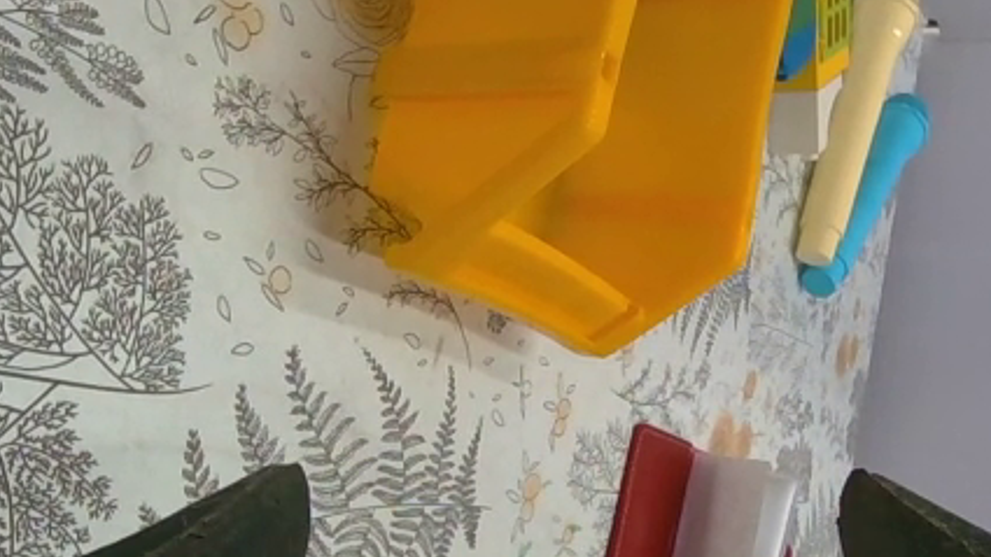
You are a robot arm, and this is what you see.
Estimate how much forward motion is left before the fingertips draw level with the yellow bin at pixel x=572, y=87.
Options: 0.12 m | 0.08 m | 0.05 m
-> 0.12 m
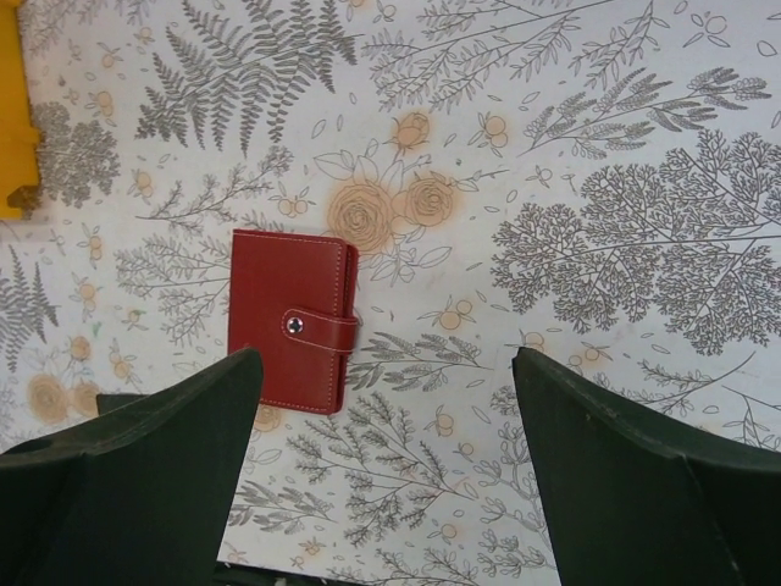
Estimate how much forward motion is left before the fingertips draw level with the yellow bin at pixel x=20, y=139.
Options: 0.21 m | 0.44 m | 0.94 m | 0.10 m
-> 0.21 m
